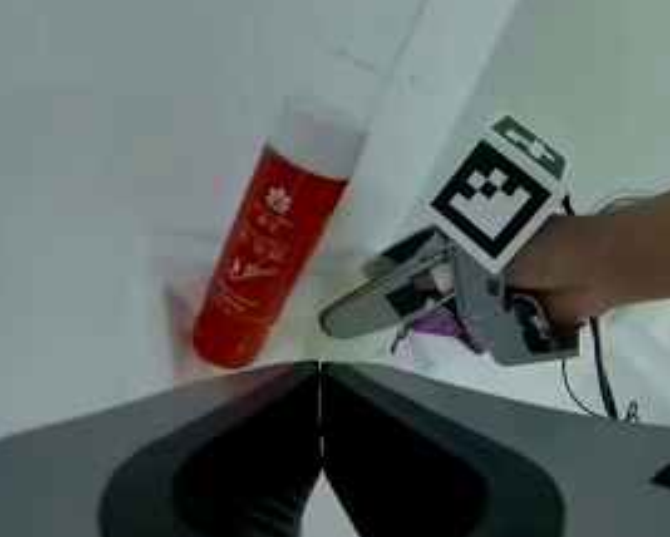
Input: The spot at pixel (96, 352) and the spot at pixel (410, 387): which one is nearer to the camera?
Output: the spot at pixel (410, 387)
Input: the camera and the spot at pixel (237, 104) less than 20 centimetres apart? True or false?
Output: false
Input: Check which of the spot at pixel (533, 199) and the spot at pixel (319, 528) is farther from the camera.
Output: the spot at pixel (319, 528)
Input: I'd like the distance from the camera to the spot at pixel (227, 169).
Output: ~30.5 centimetres
